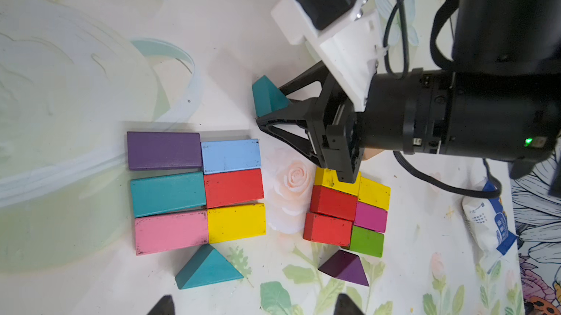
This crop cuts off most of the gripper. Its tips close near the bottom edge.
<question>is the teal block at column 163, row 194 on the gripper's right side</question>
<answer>No</answer>
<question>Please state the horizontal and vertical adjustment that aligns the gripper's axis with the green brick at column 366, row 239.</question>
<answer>Right 13.9 cm, down 12.7 cm</answer>
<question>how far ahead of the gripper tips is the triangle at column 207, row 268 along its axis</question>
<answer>9.0 cm</answer>
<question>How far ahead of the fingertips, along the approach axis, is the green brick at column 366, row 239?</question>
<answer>18.2 cm</answer>
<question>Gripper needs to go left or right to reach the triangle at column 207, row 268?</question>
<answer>Left</answer>
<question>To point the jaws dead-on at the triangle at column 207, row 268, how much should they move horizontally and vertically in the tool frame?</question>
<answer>Left 4.2 cm, down 7.6 cm</answer>
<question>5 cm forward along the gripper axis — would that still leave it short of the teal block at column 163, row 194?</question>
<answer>Yes</answer>
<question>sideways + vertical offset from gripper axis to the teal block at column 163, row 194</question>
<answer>Left 7.9 cm, down 2.2 cm</answer>
